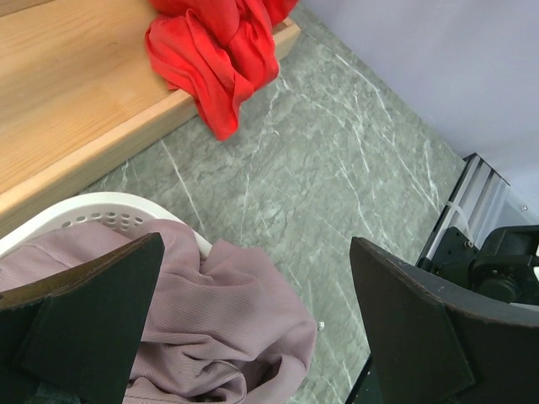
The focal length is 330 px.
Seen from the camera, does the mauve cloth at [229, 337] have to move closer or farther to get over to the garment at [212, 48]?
Farther
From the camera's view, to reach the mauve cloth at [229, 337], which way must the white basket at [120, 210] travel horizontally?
Right
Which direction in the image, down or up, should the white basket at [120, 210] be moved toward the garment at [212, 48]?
Up
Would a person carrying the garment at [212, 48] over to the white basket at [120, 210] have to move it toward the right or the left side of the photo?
Left
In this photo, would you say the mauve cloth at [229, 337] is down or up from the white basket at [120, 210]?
Down
